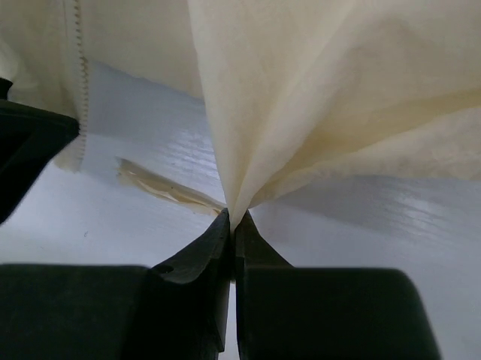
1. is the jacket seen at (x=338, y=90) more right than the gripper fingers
yep
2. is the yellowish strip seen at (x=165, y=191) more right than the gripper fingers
nope
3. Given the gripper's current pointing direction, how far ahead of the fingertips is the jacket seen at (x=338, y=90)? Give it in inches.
1.2 inches
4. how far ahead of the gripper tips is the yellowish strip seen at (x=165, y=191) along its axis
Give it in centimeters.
2.9 centimeters
